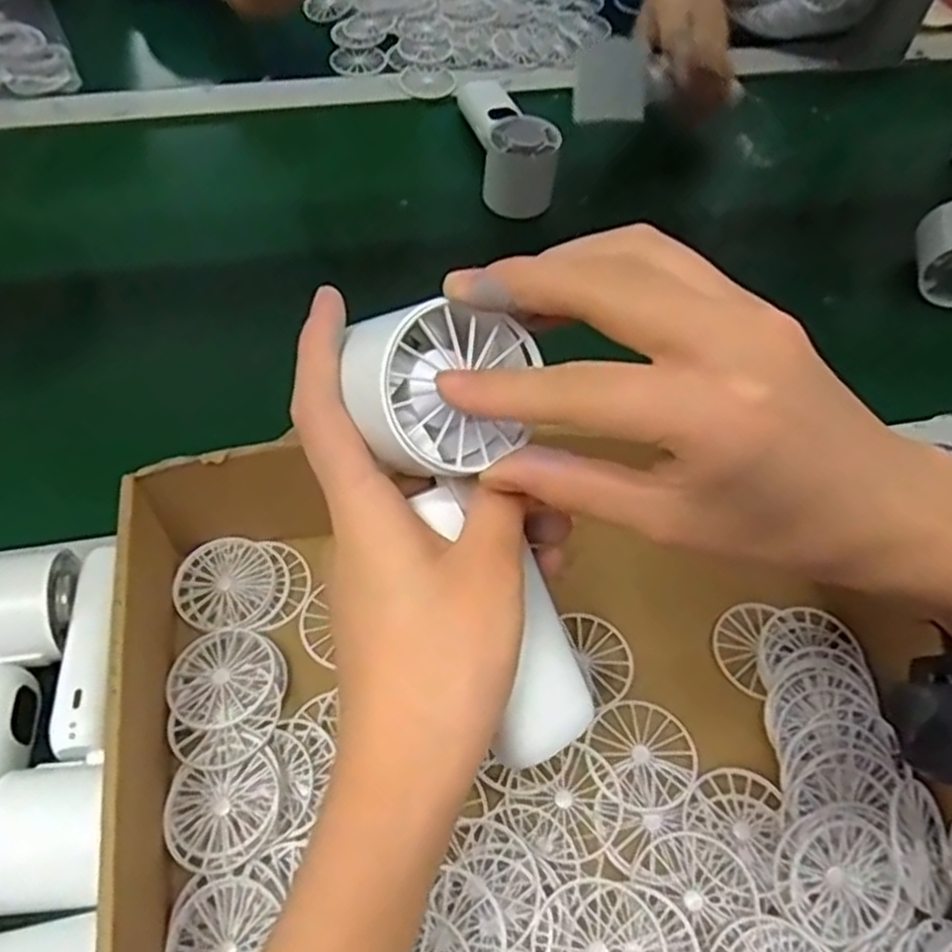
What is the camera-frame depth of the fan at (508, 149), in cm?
61.7
